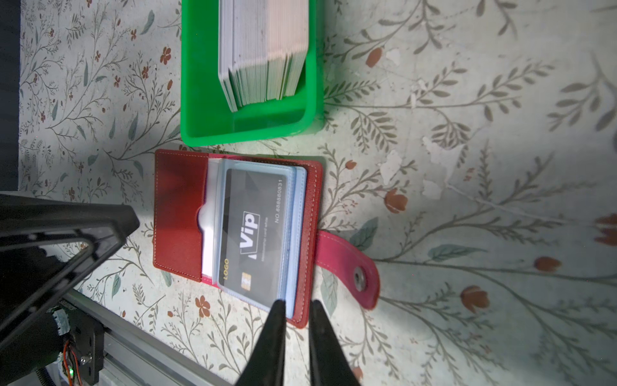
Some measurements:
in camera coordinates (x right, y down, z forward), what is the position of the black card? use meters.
(-0.030, 0.002, 0.152)
